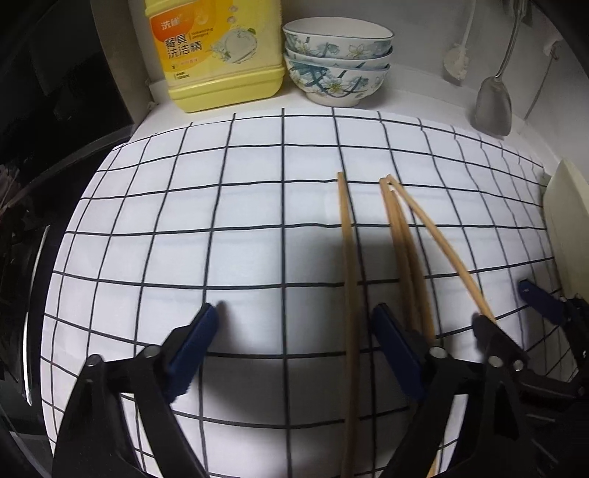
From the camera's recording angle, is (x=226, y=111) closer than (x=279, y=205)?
No

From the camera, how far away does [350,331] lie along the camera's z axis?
11.3cm

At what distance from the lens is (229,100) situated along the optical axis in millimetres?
216

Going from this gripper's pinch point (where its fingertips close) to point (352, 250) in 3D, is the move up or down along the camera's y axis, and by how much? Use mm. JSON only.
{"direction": "up", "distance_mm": 32}

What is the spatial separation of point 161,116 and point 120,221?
0.184 metres

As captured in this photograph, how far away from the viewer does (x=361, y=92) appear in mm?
185

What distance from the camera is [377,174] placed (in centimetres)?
16.5

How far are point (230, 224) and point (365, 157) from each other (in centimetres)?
12.0

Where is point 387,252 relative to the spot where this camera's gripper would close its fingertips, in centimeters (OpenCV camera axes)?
(5.9, -3.0, 0.3)

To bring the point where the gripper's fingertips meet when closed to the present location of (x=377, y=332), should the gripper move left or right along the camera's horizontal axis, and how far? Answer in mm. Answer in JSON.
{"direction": "right", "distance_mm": 42}

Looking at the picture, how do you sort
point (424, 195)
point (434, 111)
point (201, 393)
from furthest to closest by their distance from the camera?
point (434, 111) → point (424, 195) → point (201, 393)

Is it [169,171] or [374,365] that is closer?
[374,365]

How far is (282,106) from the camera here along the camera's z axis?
220mm

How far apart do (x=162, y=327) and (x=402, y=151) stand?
0.756 ft

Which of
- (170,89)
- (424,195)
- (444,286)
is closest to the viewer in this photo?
(444,286)

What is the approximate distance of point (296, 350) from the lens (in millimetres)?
109

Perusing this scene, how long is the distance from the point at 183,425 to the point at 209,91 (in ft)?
0.974

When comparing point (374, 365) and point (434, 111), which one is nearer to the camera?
point (374, 365)

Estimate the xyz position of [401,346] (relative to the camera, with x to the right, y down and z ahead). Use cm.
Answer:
(4.3, 4.1, 7.7)

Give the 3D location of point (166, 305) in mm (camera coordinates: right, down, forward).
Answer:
(-78, 36, 119)

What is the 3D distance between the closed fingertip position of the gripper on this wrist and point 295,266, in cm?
2.3

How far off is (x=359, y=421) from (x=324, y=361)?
0.135 feet

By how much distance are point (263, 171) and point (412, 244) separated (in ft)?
0.391

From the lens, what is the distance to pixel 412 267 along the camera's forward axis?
0.128 m

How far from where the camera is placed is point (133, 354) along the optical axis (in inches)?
4.01

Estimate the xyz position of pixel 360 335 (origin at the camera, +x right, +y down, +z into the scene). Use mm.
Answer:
(35, 48, 111)

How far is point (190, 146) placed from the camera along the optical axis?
175 millimetres
